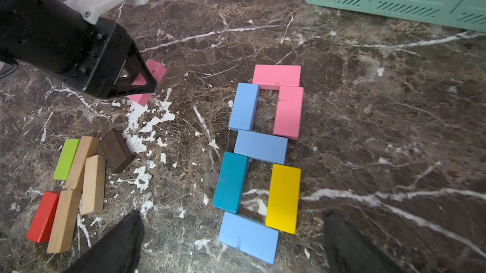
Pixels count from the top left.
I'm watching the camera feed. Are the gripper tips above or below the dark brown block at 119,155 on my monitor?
below
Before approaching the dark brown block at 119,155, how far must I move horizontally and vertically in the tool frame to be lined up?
166 mm to the left and 93 mm down
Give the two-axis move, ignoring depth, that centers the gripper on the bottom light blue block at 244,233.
12 mm to the right and 112 mm down
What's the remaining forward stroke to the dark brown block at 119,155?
163 mm
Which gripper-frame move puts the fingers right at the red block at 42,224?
277 mm to the left, 175 mm down and 118 mm forward
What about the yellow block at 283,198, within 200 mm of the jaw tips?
yes
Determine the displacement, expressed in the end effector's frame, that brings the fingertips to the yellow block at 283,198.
53 mm to the right, 82 mm down and 83 mm forward
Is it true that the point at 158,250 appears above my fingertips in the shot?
no
